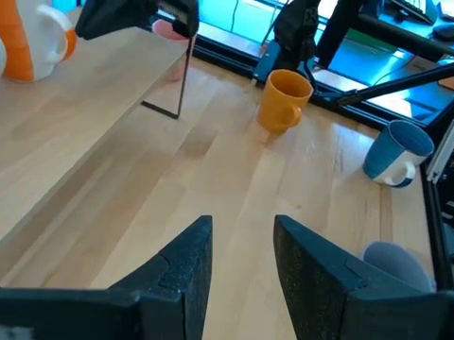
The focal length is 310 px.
<question>In this image, is the handle @ (69, 32) less than 22 inches from the tips of the fingers? Reply YES or NO.</question>
<answer>YES</answer>
